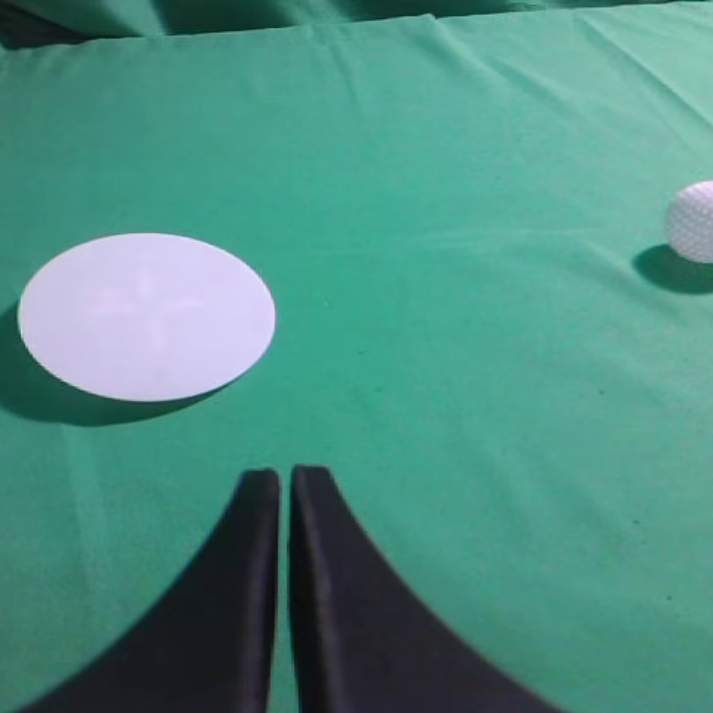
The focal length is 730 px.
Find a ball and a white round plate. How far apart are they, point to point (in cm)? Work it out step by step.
Ball: pixel (709, 216), depth ~ 35.0 cm
White round plate: pixel (134, 315), depth ~ 34.7 cm
Offset across the image ~ 27.7 cm
Depth offset = 35.0 - 34.7 = 0.3 cm
Total distance = sqrt(offset across the image**2 + depth offset**2) = sqrt(27.7**2 + 0.3**2) = 27.7 cm
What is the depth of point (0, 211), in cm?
44.1
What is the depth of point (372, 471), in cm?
28.2
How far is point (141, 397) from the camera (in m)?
0.31
